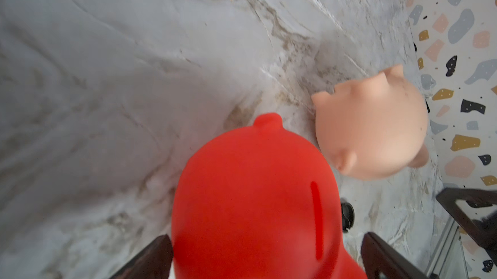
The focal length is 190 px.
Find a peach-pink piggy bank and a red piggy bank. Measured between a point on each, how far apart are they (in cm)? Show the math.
Peach-pink piggy bank: at (371, 120), depth ≈ 16.5 cm
Red piggy bank: at (228, 239), depth ≈ 7.8 cm
Gap across the image ≈ 11.7 cm
Depth gap = 16.5 - 7.8 = 8.7 cm
Total distance = √(gap across the image² + depth gap²) = √(11.7² + 8.7²) = 14.6 cm
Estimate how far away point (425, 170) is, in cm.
42.8
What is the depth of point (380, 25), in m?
0.36
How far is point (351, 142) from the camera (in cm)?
17.5
